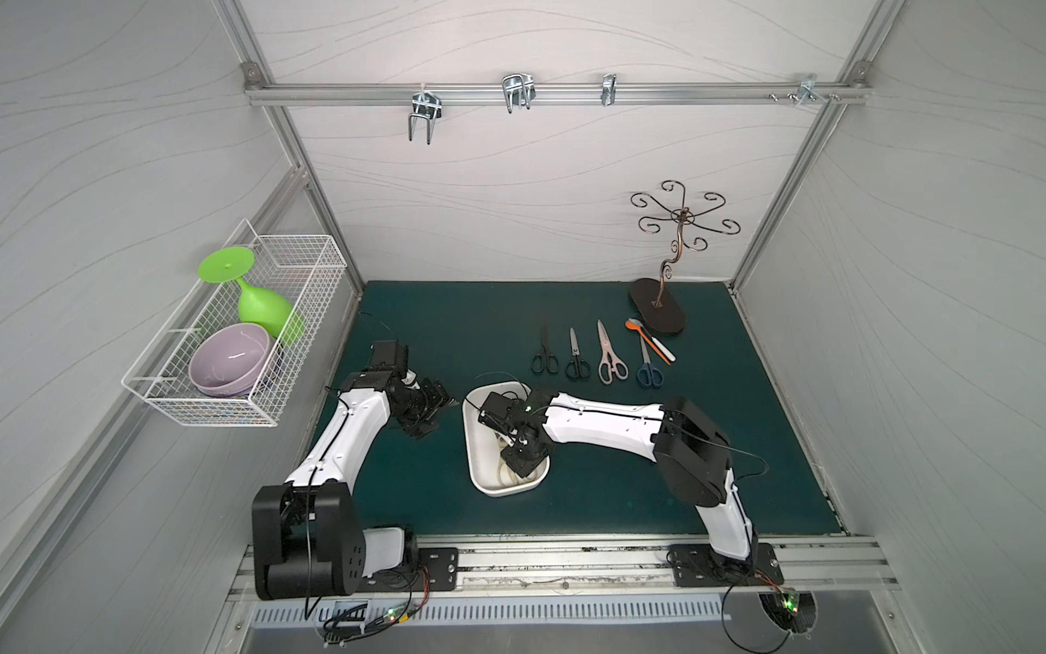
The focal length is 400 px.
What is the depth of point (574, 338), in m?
1.104
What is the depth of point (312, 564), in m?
0.417
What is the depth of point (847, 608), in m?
0.720
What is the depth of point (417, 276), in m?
1.250
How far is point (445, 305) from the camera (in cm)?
125.3
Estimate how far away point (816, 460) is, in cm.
94.4
